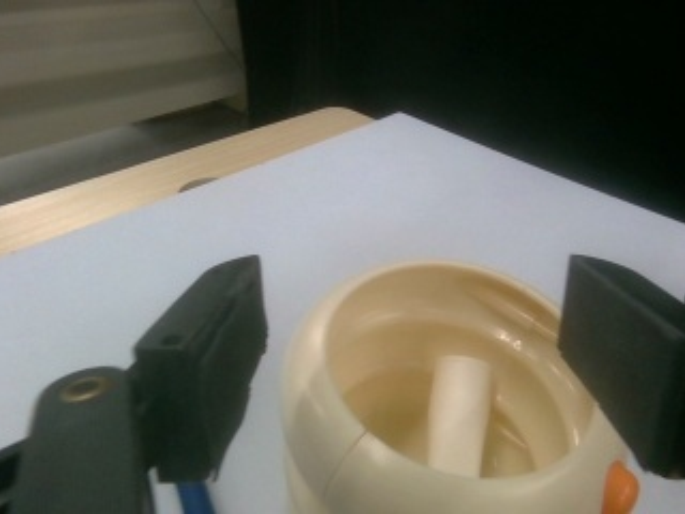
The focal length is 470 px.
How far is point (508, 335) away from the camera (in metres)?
0.17

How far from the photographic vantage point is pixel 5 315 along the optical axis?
267 millimetres

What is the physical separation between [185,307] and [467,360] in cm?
12.6

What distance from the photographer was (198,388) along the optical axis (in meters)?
0.07

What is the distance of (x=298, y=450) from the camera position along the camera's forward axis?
0.406 feet

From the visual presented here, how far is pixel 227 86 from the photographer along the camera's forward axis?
173.4 centimetres

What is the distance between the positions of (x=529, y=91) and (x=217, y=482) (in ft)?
2.76

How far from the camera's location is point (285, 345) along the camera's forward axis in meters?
0.26

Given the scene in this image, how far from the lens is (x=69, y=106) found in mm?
1367

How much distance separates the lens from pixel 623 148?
0.73 m

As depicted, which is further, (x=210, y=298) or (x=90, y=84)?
(x=90, y=84)

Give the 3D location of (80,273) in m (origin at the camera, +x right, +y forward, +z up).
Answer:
(-0.163, 0.298, -0.010)

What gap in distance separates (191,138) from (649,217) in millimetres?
1891

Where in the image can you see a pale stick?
[459,416]

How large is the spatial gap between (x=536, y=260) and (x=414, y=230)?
0.304 ft

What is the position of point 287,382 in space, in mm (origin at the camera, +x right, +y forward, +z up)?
(-15, 133, -36)

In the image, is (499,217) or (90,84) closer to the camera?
(499,217)

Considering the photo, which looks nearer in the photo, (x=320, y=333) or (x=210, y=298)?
(x=210, y=298)
